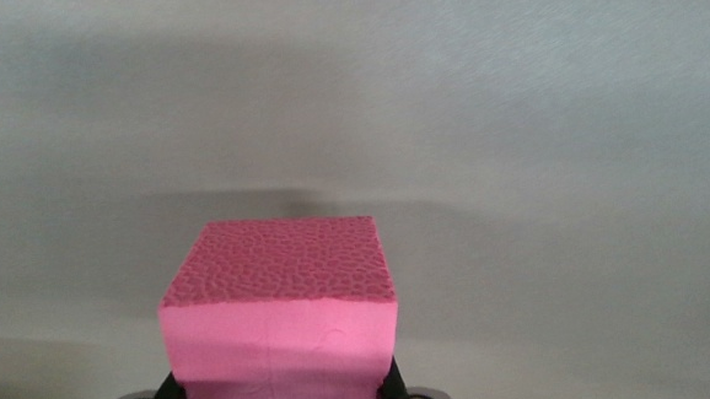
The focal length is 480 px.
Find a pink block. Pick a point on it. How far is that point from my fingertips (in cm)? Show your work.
Where the fingertips would meet: at (288, 361), depth: about 16.4 cm
Pink block: at (276, 309), depth: about 11.7 cm
Forward = object depth - fingertip depth = 11.7 - 16.4 = -4.7 cm
Right of the fingertips: about 0.0 cm
Down from the fingertips: about -3.0 cm
Distance = sqrt(forward^2 + right^2 + down^2) = sqrt((-4.7)^2 + 0.0^2 + (-3.0)^2) = 5.6 cm
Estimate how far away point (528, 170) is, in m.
0.213
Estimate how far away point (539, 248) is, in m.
0.224
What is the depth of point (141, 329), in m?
0.236
